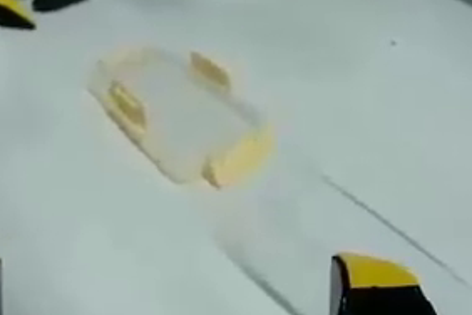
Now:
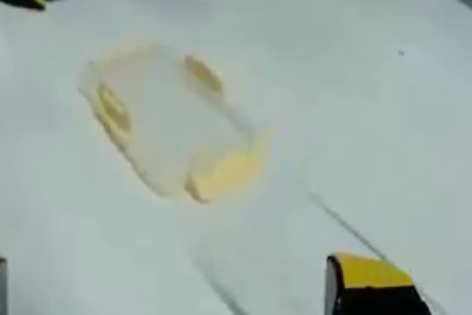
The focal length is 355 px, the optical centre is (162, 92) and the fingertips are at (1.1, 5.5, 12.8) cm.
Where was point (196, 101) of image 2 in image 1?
[205, 95]
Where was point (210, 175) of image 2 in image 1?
[222, 162]
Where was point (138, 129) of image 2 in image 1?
[152, 123]
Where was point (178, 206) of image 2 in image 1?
[194, 193]
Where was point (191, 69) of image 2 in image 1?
[198, 67]
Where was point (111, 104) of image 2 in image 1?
[124, 100]
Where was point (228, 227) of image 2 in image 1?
[243, 209]
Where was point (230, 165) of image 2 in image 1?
[240, 153]
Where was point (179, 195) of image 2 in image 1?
[196, 181]
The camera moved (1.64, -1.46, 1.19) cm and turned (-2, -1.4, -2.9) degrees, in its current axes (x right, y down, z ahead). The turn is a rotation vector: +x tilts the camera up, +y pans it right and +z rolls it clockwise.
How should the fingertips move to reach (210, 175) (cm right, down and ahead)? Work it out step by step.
In image 1: (222, 162)
Lens distortion: small
Corrected for the turn = (222, 162) rotated by (2, 1.4, 2.9) degrees = (227, 153)
Disparity in y = 153 - 175 = -22 px
Pixels from centre = 153 - 92 = 61 px
Depth = (focal length · move down - pixels from centre · move ahead) / disparity = (355 · (-1.46) - 61 · 1.19) / (-22) = (-518.3 - 72.59) / (-22) = -590.89 / (-22) = 26.9 cm
Right of the camera ≈ 3.7 cm
Down from the camera ≈ 6.5 cm
Offset = (right, down, depth) - fingertips = (3.7, 6.5, 26.9) - (1.1, 5.5, 12.8) = (2.6, 1.0, 14.1) cm
Between the fingers? no
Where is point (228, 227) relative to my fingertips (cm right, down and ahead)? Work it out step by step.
In image 1: (243, 209)
Lens distortion: noticeable, but triangulation still works here
Corrected for the turn = (243, 209) rotated by (2, 1.4, 2.9) degrees = (246, 200)
Disparity in y = 200 - 227 = -27 px
Pixels from centre = 200 - 92 = 108 px
Depth = (focal length · move down - pixels from centre · move ahead) / disparity = (355 · (-1.46) - 108 · 1.19) / (-27) = (-518.3 - 128.52) / (-27) = -646.82 / (-27) = 24.0 cm
Right of the camera ≈ 4.8 cm
Down from the camera ≈ 9.7 cm
Offset = (right, down, depth) - fingertips = (4.8, 9.7, 24.0) - (1.1, 5.5, 12.8) = (3.7, 4.2, 11.2) cm
Between the fingers? no
